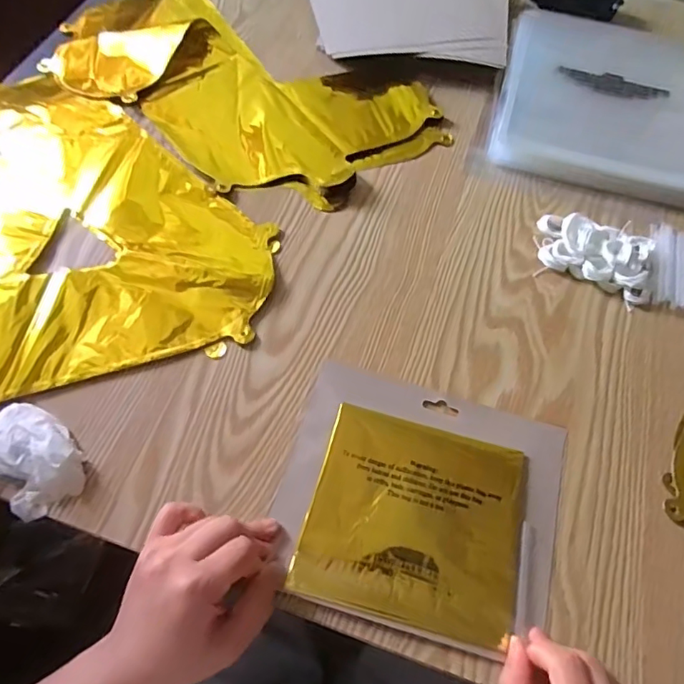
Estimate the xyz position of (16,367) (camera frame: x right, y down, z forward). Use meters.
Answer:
(-0.250, 0.020, 0.420)

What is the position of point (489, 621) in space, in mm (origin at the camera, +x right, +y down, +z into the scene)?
(95, 179, 332)

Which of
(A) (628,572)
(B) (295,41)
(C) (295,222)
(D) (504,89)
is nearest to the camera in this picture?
(A) (628,572)

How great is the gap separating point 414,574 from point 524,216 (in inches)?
13.08

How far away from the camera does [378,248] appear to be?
471mm

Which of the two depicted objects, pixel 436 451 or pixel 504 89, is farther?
pixel 504 89

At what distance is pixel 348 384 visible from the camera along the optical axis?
1.342ft

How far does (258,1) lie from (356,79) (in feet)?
0.602

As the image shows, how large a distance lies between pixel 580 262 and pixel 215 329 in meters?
0.317

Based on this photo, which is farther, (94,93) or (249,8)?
(249,8)

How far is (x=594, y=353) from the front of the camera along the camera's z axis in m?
0.424

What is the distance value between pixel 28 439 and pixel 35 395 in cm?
4.1

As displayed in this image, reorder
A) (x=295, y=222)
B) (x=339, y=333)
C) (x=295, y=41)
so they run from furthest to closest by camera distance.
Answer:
(x=295, y=41), (x=295, y=222), (x=339, y=333)

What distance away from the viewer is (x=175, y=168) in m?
0.502

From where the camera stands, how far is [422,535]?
13.88 inches

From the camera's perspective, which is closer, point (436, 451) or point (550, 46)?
point (436, 451)

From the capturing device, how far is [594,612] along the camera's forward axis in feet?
1.110

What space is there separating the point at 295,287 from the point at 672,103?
0.446 metres

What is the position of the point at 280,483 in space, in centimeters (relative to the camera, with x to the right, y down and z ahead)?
(-4.3, 10.1, 37.7)

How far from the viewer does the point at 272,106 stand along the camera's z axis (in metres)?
0.550

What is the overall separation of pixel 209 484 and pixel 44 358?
16.8cm

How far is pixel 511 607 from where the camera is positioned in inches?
13.27

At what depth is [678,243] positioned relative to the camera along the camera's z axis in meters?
0.463
